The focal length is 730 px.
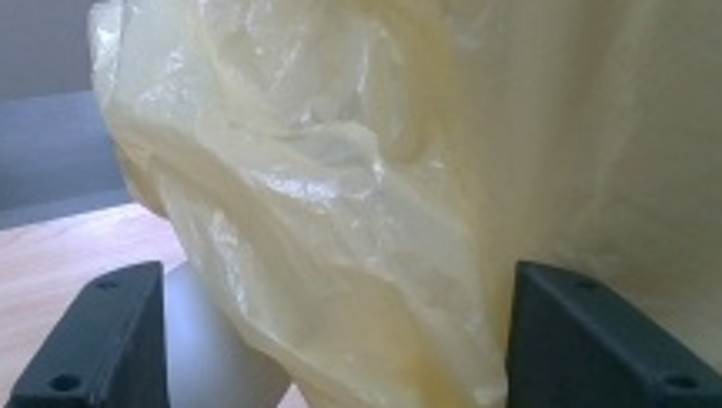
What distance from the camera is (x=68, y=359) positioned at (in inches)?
2.86

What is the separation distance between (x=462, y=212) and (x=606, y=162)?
0.018 m

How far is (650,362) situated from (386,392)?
0.034 m

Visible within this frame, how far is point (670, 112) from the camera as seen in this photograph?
9.1cm

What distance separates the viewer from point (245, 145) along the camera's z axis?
10.1 cm

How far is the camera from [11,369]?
0.372 meters

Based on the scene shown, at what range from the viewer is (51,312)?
0.423m

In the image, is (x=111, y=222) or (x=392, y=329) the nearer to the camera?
(x=392, y=329)

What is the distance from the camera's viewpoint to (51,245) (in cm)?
49.0

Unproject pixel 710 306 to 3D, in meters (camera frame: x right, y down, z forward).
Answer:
(0.045, 0.014, 0.099)

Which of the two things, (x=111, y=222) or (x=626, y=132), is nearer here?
(x=626, y=132)

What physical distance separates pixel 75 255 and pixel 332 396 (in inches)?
16.90

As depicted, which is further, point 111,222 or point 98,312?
point 111,222

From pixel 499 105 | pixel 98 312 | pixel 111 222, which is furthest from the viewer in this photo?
pixel 111 222

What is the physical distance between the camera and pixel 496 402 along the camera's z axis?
3.89 inches

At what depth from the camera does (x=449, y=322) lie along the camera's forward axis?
9.7cm

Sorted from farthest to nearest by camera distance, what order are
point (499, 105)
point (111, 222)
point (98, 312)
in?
point (111, 222), point (499, 105), point (98, 312)

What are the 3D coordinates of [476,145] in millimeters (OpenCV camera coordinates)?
(14, -7, 96)

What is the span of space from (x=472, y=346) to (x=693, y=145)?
36 millimetres

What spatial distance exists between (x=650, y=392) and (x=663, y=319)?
0.030m

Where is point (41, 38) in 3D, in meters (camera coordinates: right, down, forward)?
(-0.655, -0.341, 1.448)

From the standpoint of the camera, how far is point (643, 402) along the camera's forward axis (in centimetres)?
7.4

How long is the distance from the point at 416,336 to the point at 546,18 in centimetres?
4.2
